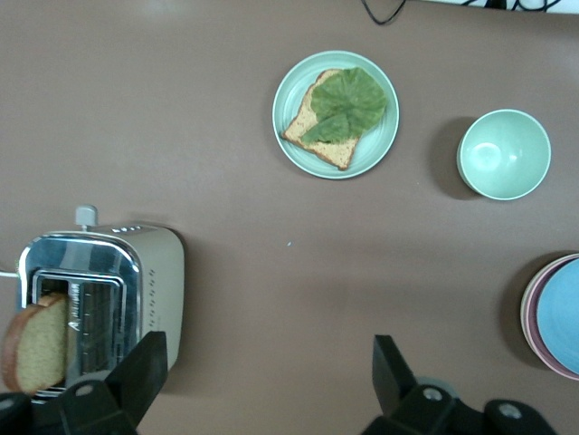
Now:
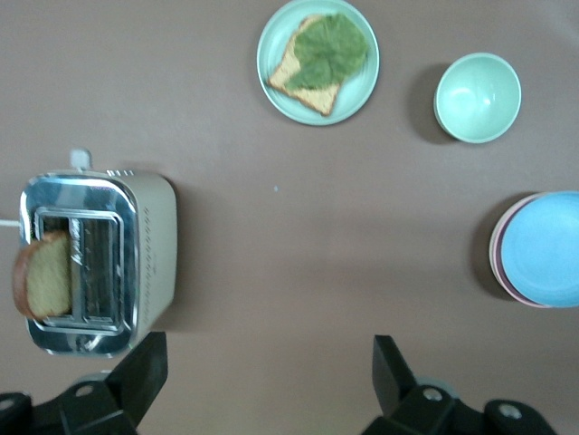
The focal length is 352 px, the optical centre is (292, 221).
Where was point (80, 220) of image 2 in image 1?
[81, 283]
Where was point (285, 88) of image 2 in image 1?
[301, 141]
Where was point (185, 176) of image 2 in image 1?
[195, 229]
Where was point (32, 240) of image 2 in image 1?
[27, 305]
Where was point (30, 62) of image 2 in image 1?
[45, 113]
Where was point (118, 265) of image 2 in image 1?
[118, 333]
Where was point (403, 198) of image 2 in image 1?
[425, 255]
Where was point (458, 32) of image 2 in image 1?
[480, 85]
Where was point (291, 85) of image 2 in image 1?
[307, 139]
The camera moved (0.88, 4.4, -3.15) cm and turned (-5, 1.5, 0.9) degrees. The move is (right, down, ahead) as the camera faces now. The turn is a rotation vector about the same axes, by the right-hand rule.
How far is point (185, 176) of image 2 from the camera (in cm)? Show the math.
Match in image 1: (195, 229)
Lens distortion: small
With the camera's turn undone = (195, 229) rotated by (5, -1.5, -0.9) degrees = (185, 200)
Shift in y = 200 - 176 = 24 px
Pixels from centre = 200 - 221 = -21 px
Depth = (focal length * move down - pixels from centre * move ahead) / shift = (352 * 4.4 - (-21) * (-3.15)) / 24 = (1548.8 - 66.15) / 24 = 1482.65 / 24 = 61.8 cm
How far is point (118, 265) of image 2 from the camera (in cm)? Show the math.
Match in image 1: (118, 333)
Lens distortion: small
With the camera's turn undone = (118, 333) rotated by (5, -1.5, -0.9) degrees = (112, 304)
Shift in y = 304 - 265 = 39 px
Pixels from centre = 304 - 221 = 83 px
Depth = (focal length * move down - pixels from centre * move ahead) / shift = (352 * 4.4 - 83 * (-3.15)) / 39 = (1548.8 - (-261.45)) / 39 = 1810.25 / 39 = 46.4 cm
